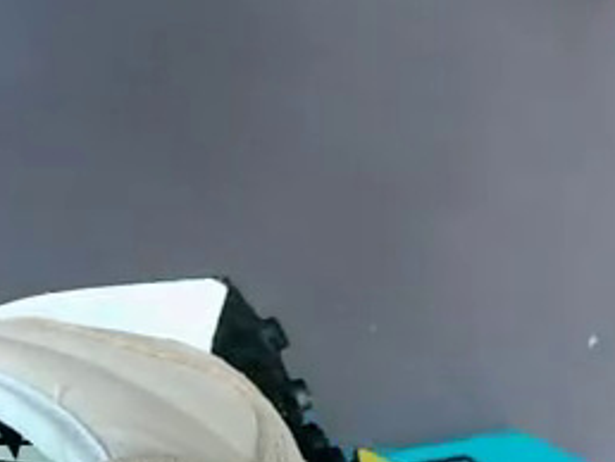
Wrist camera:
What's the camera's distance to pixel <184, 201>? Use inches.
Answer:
17.0 in.
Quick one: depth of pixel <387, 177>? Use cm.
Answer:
45.7 cm.
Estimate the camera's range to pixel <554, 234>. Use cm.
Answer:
47.4 cm.
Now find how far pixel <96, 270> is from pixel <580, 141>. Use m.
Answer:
0.508 m.
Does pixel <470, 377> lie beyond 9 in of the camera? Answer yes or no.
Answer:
Yes.
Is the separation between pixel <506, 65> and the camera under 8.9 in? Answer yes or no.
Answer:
No.
